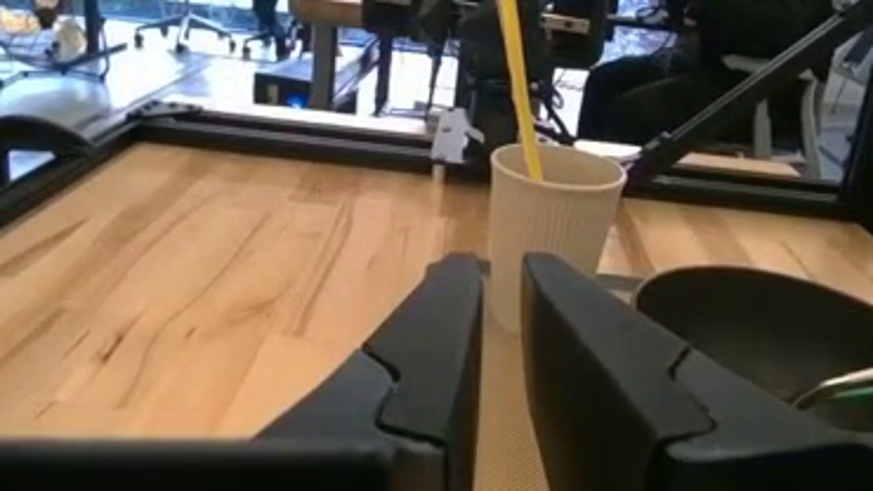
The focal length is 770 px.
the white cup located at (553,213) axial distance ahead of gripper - 31.6 cm
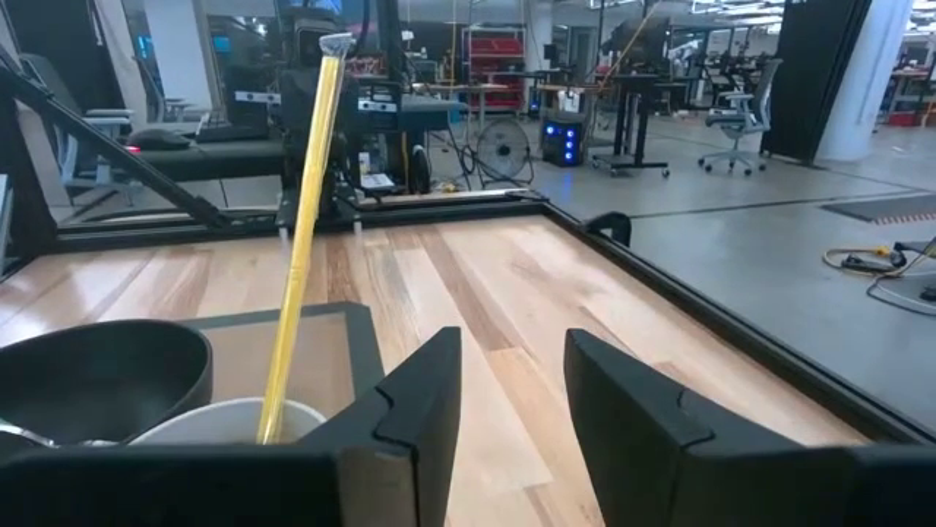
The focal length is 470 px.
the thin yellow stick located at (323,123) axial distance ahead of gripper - 12.5 cm
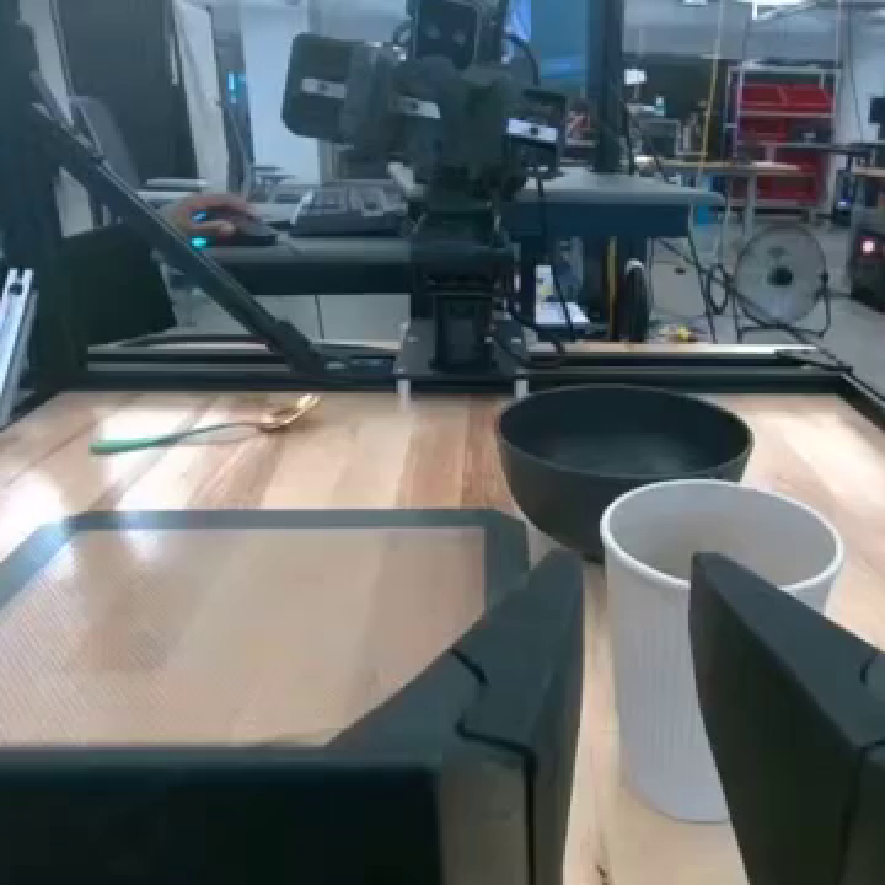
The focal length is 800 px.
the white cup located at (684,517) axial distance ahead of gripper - 19.0 cm
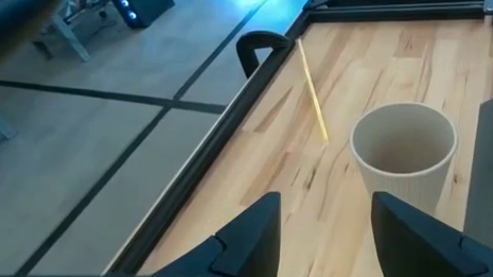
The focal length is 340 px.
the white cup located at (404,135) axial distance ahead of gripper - 20.7 cm
